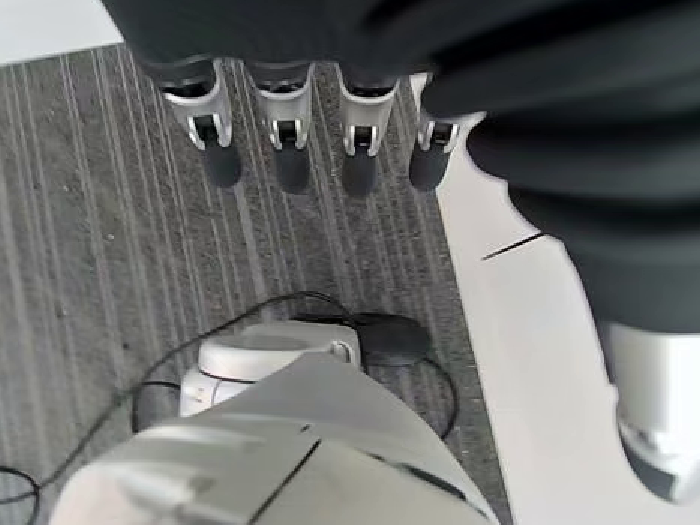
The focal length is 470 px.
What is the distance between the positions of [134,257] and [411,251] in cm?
37.2

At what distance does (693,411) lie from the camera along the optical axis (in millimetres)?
80

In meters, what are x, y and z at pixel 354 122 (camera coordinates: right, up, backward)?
(0.001, 0.047, -0.158)

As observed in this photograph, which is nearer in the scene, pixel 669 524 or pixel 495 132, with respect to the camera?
pixel 495 132

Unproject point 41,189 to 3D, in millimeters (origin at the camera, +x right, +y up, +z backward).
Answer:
(-416, 98, -643)

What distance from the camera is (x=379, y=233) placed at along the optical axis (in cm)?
63.8

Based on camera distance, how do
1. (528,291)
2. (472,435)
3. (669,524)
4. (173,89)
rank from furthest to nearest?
1. (472,435)
2. (528,291)
3. (669,524)
4. (173,89)

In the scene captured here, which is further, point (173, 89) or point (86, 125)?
point (86, 125)

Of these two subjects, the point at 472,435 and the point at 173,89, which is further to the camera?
the point at 472,435

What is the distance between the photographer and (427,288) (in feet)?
2.060

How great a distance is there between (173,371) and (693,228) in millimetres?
635

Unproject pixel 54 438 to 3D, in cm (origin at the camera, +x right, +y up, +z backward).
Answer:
(-37.9, -22.6, -59.9)

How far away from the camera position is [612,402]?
1.210 feet

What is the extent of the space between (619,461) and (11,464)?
0.698 meters

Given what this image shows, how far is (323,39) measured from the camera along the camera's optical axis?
69mm

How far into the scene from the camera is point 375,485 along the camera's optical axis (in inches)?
3.58

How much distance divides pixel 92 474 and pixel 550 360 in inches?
18.11

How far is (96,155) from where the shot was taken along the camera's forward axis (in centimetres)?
65.1

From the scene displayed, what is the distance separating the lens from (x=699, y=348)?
0.228 feet

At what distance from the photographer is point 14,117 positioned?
0.658 meters

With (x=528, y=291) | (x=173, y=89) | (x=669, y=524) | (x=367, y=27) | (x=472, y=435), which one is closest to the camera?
(x=367, y=27)

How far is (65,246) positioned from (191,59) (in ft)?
2.134

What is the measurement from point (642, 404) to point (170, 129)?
684 millimetres
